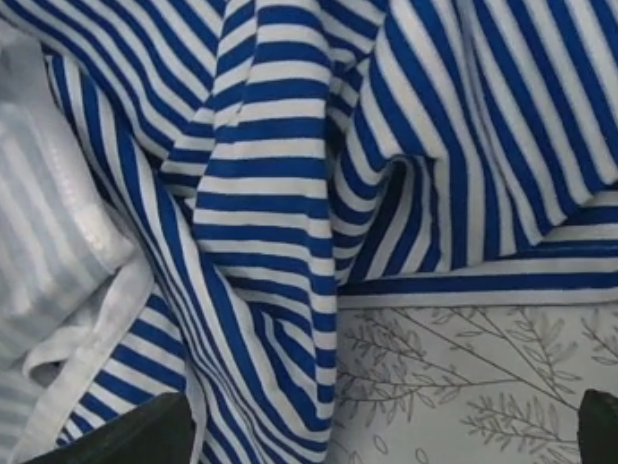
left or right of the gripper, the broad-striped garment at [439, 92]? Right.
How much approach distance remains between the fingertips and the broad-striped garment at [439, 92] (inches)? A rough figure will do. About 3 inches.
